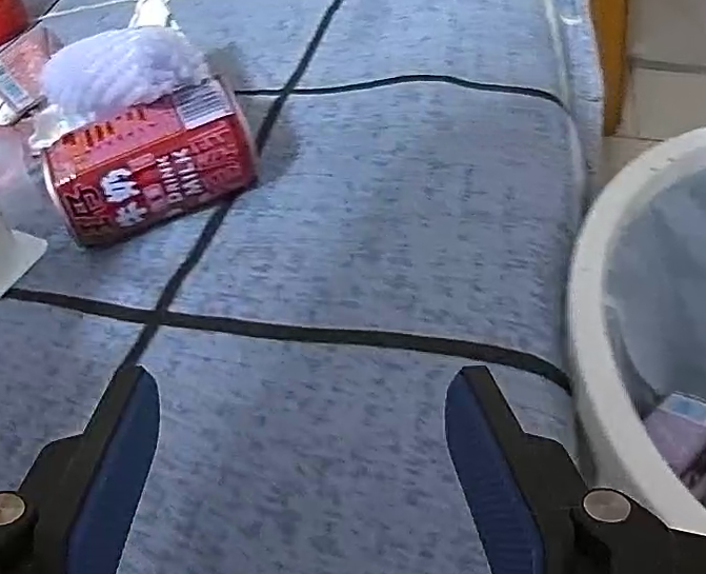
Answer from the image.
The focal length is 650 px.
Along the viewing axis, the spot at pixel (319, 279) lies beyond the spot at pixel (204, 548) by 6.7 cm.
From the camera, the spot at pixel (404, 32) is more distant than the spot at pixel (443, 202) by 10.6 cm.
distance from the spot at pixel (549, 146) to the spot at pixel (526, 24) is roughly 13.0 cm
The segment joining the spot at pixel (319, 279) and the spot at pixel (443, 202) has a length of 6.0 cm.
